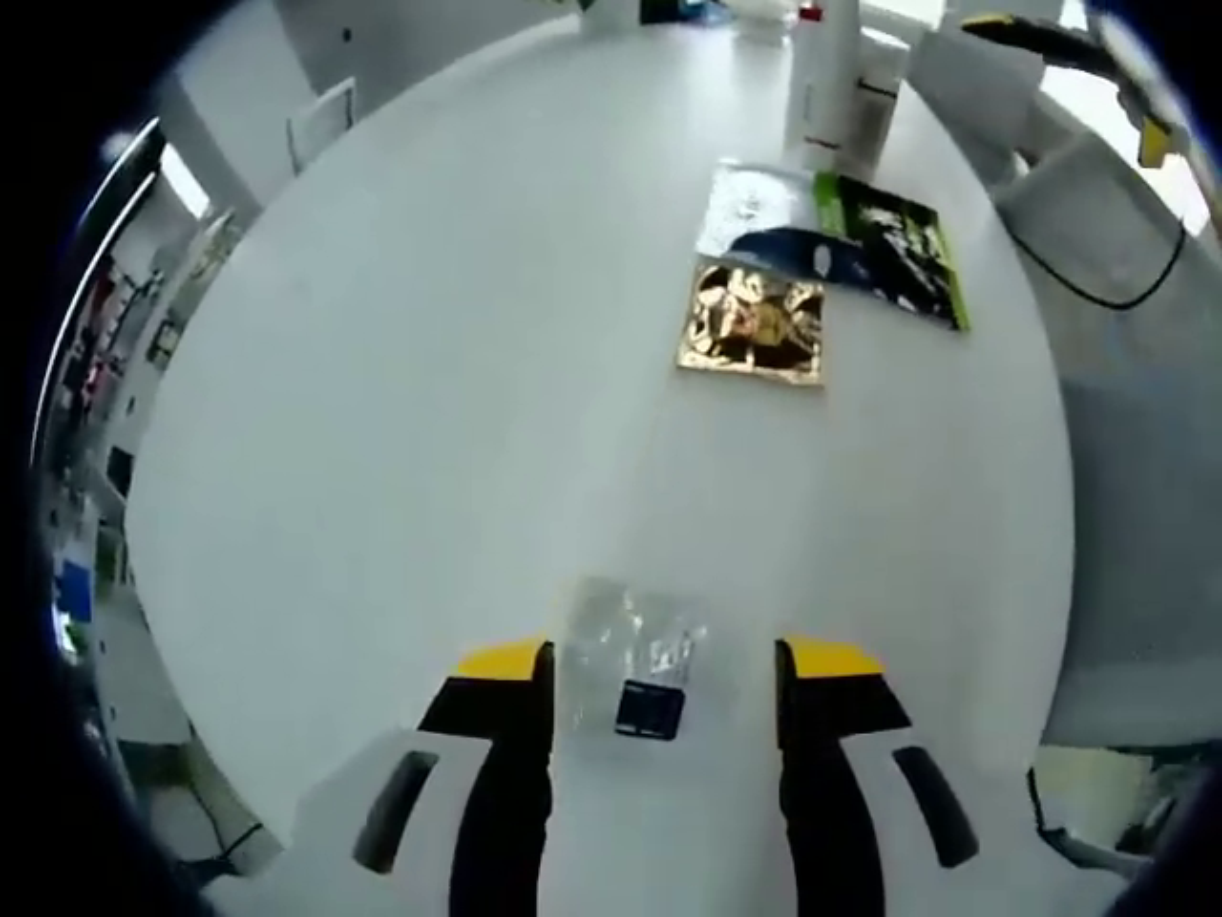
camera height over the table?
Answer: About 5.7 in
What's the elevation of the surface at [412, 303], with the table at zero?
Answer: About 0.0 in
